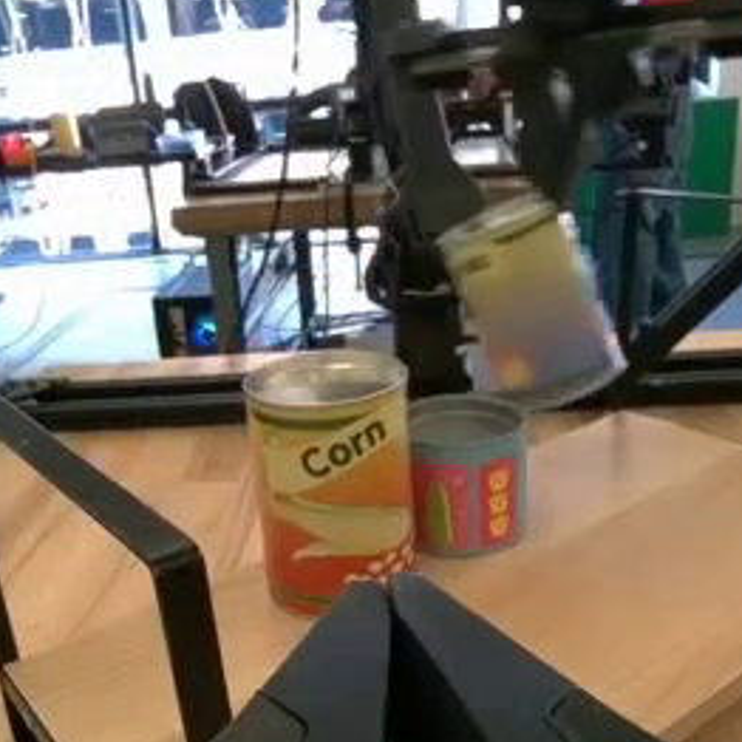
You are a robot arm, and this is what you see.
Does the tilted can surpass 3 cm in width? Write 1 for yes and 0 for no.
1

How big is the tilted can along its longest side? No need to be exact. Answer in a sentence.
That's around 11 cm.

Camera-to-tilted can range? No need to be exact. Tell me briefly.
Approximately 46 cm.

